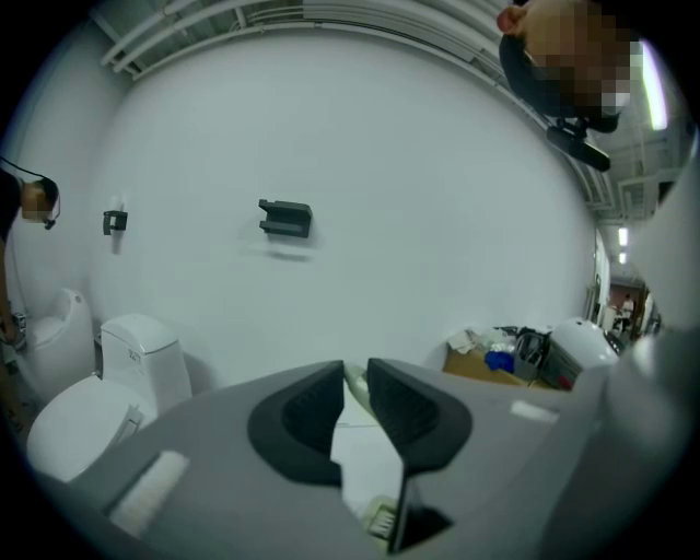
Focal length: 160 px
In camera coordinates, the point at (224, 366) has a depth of 604mm.
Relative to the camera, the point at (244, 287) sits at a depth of 583mm.
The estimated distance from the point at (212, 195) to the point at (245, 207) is 180mm.
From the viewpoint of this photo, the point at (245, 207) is 546mm away.
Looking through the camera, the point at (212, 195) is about 517mm away.
